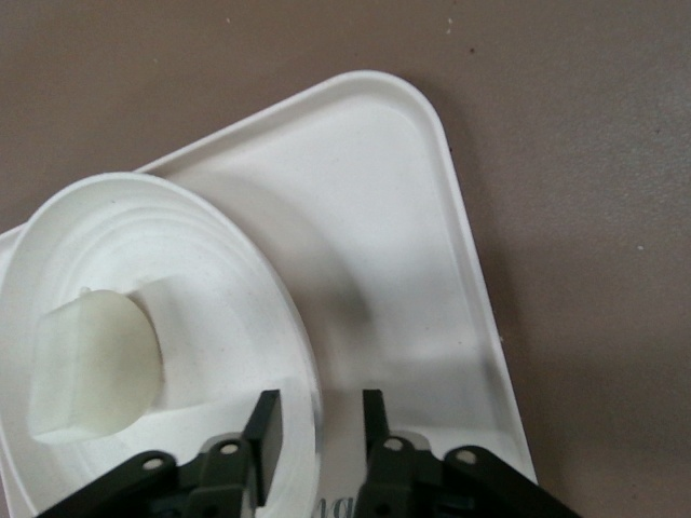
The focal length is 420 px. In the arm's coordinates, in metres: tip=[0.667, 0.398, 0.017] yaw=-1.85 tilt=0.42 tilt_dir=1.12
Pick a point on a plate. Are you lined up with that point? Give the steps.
Plate: pixel (205, 323)
Spot straight below the gripper: (322, 411)
Error right in the image ≈ -0.065 m
Error up in the image ≈ 0.029 m
Image right, in the arm's axes = (cos(yaw), sin(yaw)) = (cos(-1.85), sin(-1.85)) = (-0.276, -0.961)
Image up, in the arm's axes = (-sin(yaw), cos(yaw)) = (0.961, -0.276)
Move = error right * image right + error up * image up = -0.065 * (-0.276, -0.961) + 0.029 * (0.961, -0.276) = (0.046, 0.054) m
Target = tip + move = (0.667, 0.398) + (0.046, 0.054) = (0.713, 0.452) m
Distance to move = sqrt(0.046^2 + 0.054^2) = 0.071 m
Lined up (within 0.02 m)? 0.071 >= 0.02, so no
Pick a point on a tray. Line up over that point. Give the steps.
Tray: pixel (433, 314)
Spot straight below the gripper: (322, 411)
Error right in the image ≈ 0.041 m
Error up in the image ≈ 0.040 m
Image right, in the arm's axes = (cos(yaw), sin(yaw)) = (cos(-1.85), sin(-1.85)) = (-0.276, -0.961)
Image up, in the arm's axes = (-sin(yaw), cos(yaw)) = (0.961, -0.276)
Move = error right * image right + error up * image up = 0.041 * (-0.276, -0.961) + 0.040 * (0.961, -0.276) = (0.027, -0.050) m
Target = tip + move = (0.667, 0.398) + (0.027, -0.050) = (0.694, 0.348) m
Distance to move = sqrt(0.027^2 + (-0.050)^2) = 0.057 m
Already lined up (within 0.02 m)? 0.057 >= 0.02, so no
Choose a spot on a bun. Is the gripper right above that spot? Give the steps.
Bun: pixel (93, 368)
Spot straight below the gripper: (322, 411)
Error right in the image ≈ -0.089 m
Error up in the image ≈ 0.016 m
Image right, in the arm's axes = (cos(yaw), sin(yaw)) = (cos(-1.85), sin(-1.85)) = (-0.276, -0.961)
Image up, in the arm's axes = (-sin(yaw), cos(yaw)) = (0.961, -0.276)
Move = error right * image right + error up * image up = -0.089 * (-0.276, -0.961) + 0.016 * (0.961, -0.276) = (0.040, 0.081) m
Target = tip + move = (0.667, 0.398) + (0.040, 0.081) = (0.707, 0.479) m
Distance to move = sqrt(0.040^2 + 0.081^2) = 0.090 m
Lined up (within 0.02 m)? 0.090 >= 0.02, so no
